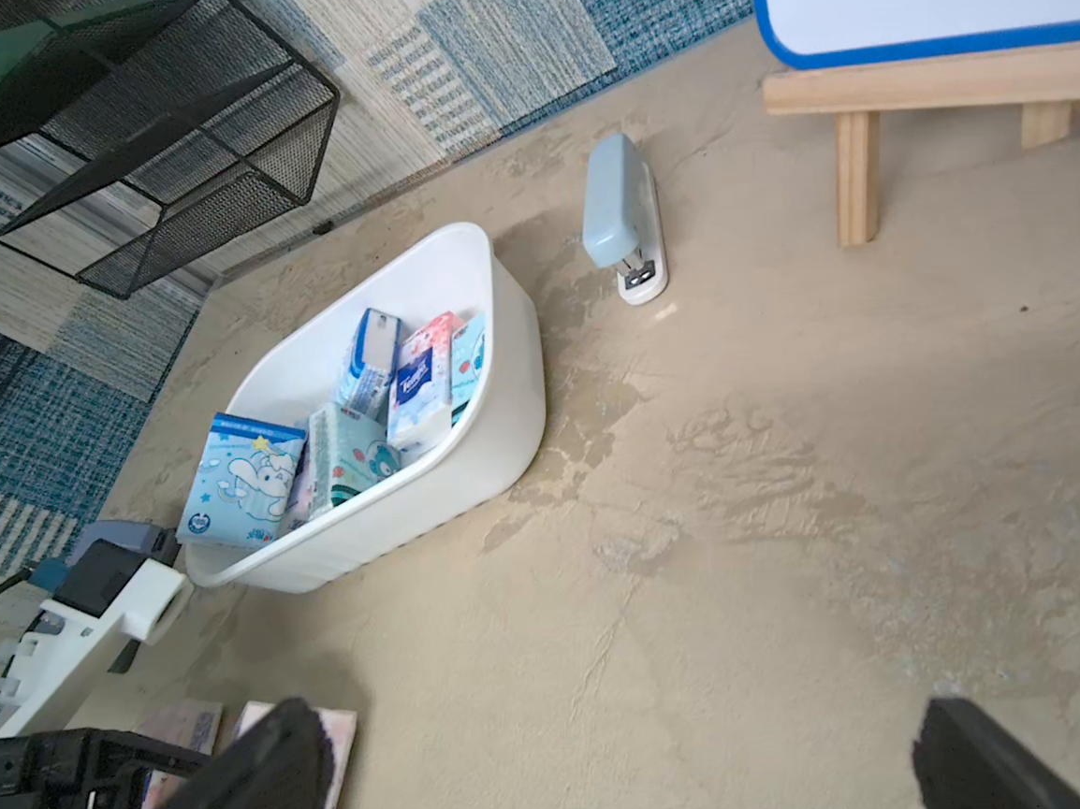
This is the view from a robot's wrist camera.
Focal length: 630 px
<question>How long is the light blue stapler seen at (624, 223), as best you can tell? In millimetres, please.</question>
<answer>100 mm</answer>
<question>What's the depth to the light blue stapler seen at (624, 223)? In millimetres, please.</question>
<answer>332 mm</answer>
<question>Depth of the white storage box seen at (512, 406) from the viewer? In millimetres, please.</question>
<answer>332 mm</answer>
